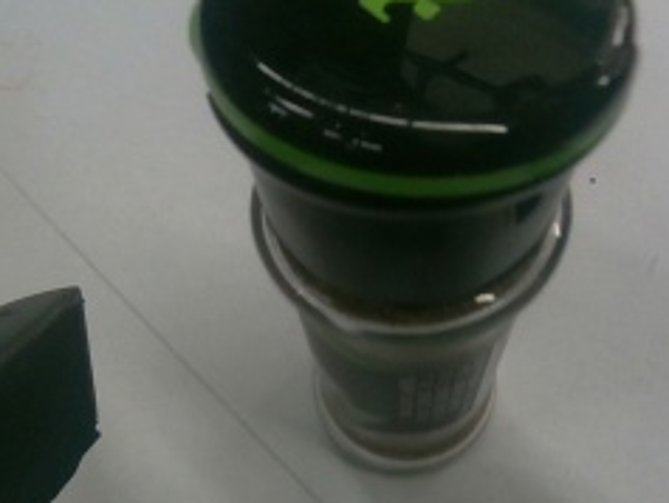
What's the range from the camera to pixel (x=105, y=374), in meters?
0.159 meters.
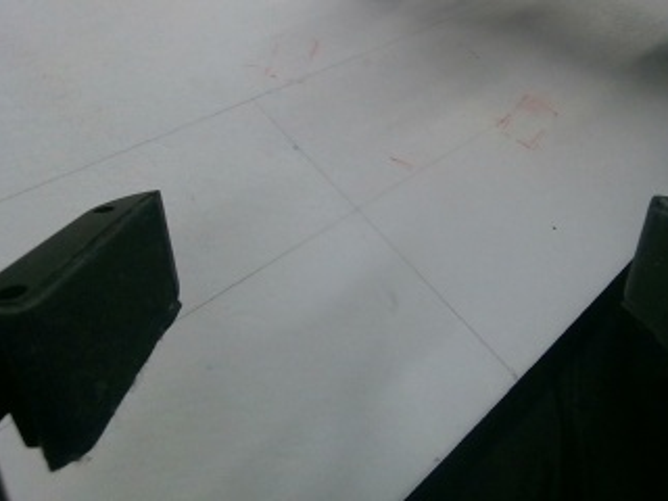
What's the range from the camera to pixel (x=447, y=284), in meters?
0.208 meters.
